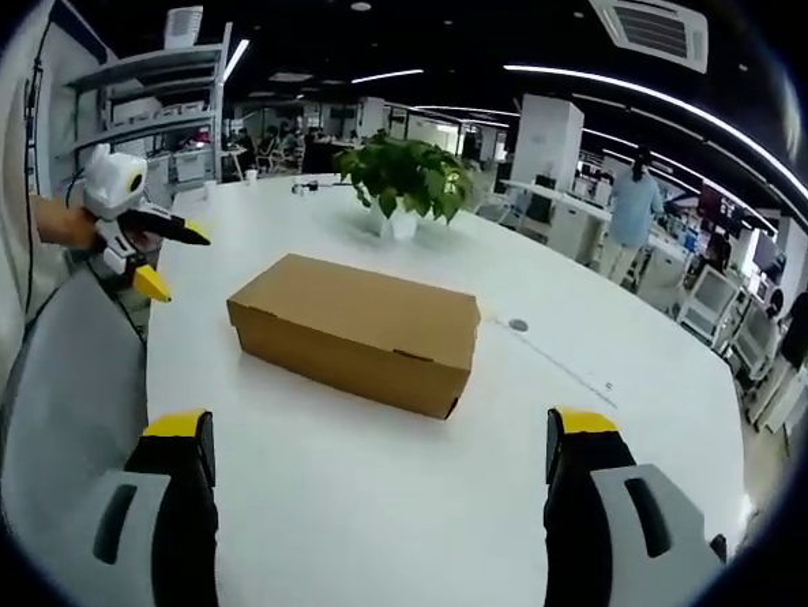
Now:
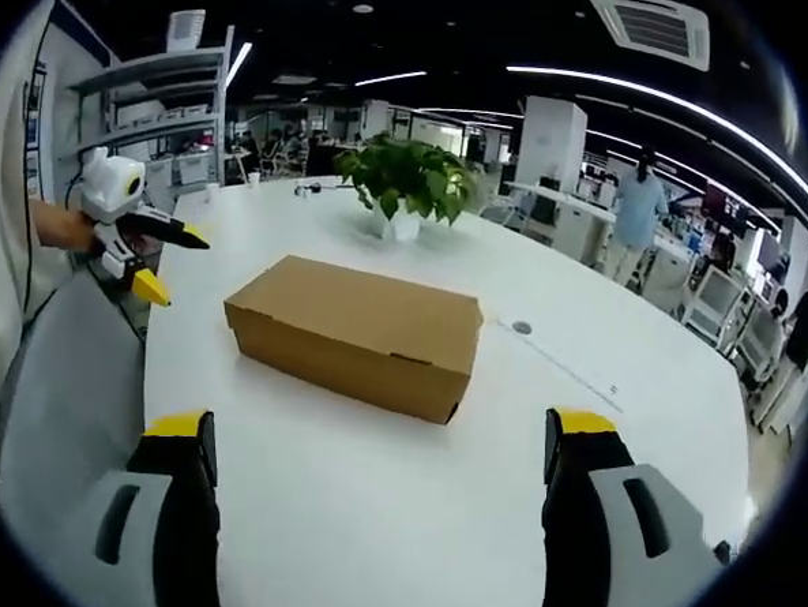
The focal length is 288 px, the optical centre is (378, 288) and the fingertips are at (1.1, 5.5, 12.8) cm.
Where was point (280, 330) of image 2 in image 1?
[283, 328]
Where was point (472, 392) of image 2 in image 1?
[471, 387]
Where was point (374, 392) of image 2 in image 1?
[376, 389]
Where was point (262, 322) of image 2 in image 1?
[265, 320]
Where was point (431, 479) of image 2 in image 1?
[432, 473]
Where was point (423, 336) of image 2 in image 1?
[423, 333]
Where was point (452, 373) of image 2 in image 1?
[452, 369]
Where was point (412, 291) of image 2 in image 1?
[411, 289]
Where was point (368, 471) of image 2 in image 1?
[371, 466]
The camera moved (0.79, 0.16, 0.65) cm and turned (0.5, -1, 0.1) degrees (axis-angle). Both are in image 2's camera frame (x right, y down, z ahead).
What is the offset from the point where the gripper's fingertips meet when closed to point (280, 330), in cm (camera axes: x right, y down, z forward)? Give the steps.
Match in image 1: (283, 328)
Lens distortion: small
Without the rotation = (283, 328) rotated by (-0.5, 1, -0.1) degrees = (288, 330)
Shift in x = 288 − 280 = 8 px, too small to triangulate
Estimated depth ≈ 30.8 cm
Right of the camera ≈ -11.1 cm
Down from the camera ≈ 4.7 cm
Offset = (right, down, depth) − fingertips = (-11.1, 4.7, 30.8) − (1.1, 5.5, 12.8) = (-12.2, -0.8, 18.0) cm
Would the fingertips close on that exact spot? no
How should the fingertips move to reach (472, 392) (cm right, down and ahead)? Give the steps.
Match in image 1: (471, 387)
Lens distortion: small
Without the rotation = (471, 387) rotated by (-0.5, 1, -0.1) degrees = (477, 390)
Shift in x = 477 − 472 = 5 px, too small to triangulate
Estimated depth ≈ 34.6 cm
Right of the camera ≈ 12.2 cm
Down from the camera ≈ 13.6 cm
Offset = (right, down, depth) − fingertips = (12.2, 13.6, 34.6) − (1.1, 5.5, 12.8) = (11.1, 8.1, 21.8) cm
Would the fingertips close on that exact spot? no
